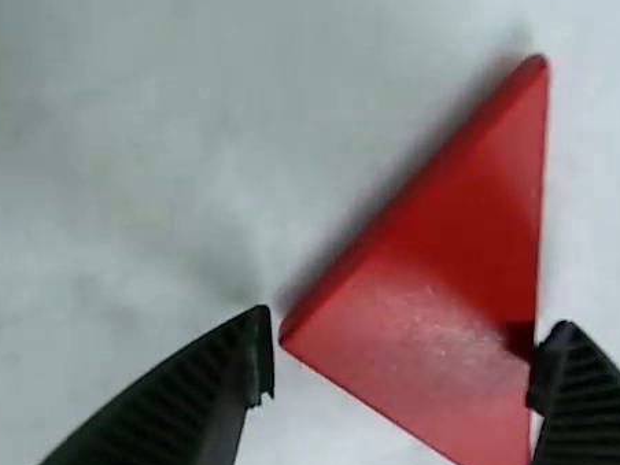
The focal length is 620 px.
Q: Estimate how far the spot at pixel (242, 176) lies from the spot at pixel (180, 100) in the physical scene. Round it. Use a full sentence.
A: The vector from the spot at pixel (180, 100) to the spot at pixel (242, 176) has a length of 2 cm.
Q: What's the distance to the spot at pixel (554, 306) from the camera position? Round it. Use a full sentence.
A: Seen from the camera, the spot at pixel (554, 306) lies at a depth of 14 cm.
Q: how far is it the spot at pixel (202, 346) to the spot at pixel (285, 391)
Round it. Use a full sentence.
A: The spot at pixel (202, 346) and the spot at pixel (285, 391) sit about 4 cm from each other.
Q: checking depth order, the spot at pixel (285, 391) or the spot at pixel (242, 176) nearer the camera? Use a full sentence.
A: The spot at pixel (285, 391) and the spot at pixel (242, 176) differ in depth, and the closer of them is the spot at pixel (242, 176).
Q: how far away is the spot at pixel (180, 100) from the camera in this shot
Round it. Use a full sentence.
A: The estimated depth of the spot at pixel (180, 100) from the camera is 12 cm.
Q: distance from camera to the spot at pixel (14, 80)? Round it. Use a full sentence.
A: Seen from the camera, the spot at pixel (14, 80) lies at a depth of 12 cm.
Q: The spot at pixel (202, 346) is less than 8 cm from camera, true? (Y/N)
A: N.
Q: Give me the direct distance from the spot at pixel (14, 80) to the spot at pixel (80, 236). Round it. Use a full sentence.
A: Taking depth into account, the spot at pixel (14, 80) and the spot at pixel (80, 236) are 3 cm apart.
